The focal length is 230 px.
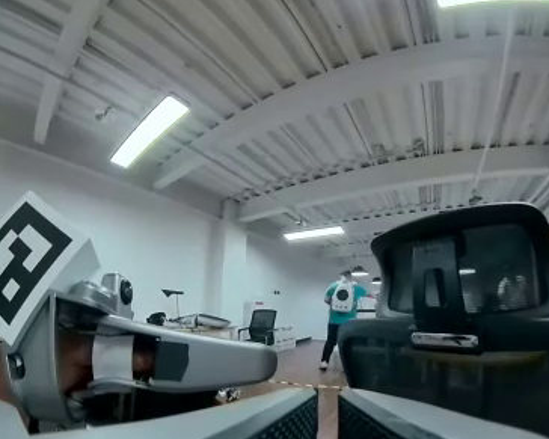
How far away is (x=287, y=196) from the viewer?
3942 millimetres

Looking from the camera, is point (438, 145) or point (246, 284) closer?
point (438, 145)

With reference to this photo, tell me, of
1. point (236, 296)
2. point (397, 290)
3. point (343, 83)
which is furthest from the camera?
point (236, 296)

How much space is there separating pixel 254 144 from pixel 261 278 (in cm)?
297.5

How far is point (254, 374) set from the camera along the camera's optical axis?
0.364 ft

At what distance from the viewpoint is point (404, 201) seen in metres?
3.974

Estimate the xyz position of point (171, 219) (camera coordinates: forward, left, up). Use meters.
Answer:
(3.756, 1.685, 0.044)

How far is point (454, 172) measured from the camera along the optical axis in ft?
7.852

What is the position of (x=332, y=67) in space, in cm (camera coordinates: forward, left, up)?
(191.0, -44.7, 139.1)

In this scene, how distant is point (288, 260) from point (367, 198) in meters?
2.597

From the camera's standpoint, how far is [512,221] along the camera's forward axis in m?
0.188

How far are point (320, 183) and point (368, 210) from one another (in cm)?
162.9

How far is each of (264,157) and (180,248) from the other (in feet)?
6.489

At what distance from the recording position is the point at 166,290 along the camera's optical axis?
312.1 cm

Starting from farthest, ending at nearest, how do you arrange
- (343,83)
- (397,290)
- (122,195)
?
(122,195) → (343,83) → (397,290)

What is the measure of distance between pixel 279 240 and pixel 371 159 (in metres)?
3.173

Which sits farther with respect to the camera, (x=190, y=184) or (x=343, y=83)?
(x=190, y=184)

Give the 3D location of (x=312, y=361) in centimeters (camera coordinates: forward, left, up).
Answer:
(361.4, -62.7, -260.3)

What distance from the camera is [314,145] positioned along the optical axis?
3.000 meters

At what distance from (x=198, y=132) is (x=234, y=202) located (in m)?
1.900

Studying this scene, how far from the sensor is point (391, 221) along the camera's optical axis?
451.9cm

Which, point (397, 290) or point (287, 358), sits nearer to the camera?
point (397, 290)

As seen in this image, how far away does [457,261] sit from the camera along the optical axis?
208 millimetres
